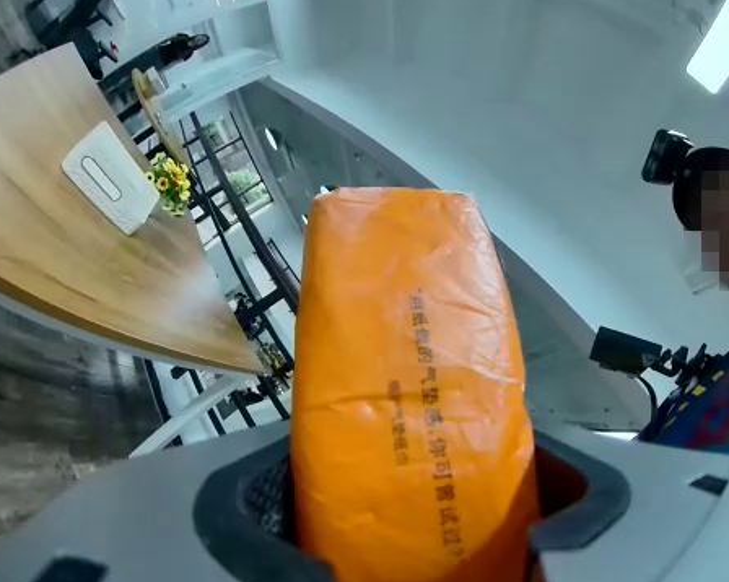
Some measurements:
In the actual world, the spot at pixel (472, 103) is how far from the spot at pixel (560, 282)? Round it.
About 211 centimeters
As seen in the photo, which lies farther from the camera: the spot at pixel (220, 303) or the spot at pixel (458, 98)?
The spot at pixel (458, 98)
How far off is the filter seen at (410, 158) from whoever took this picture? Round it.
No filter in view
